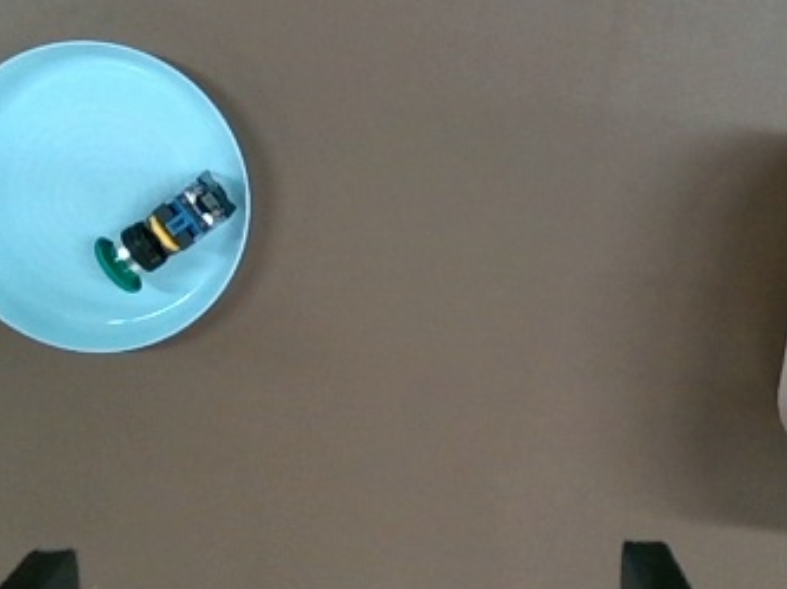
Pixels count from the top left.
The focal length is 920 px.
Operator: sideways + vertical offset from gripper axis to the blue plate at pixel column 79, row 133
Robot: Left 19.0 centimetres / up 7.6 centimetres.
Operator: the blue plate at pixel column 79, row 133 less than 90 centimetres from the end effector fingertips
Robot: Yes.
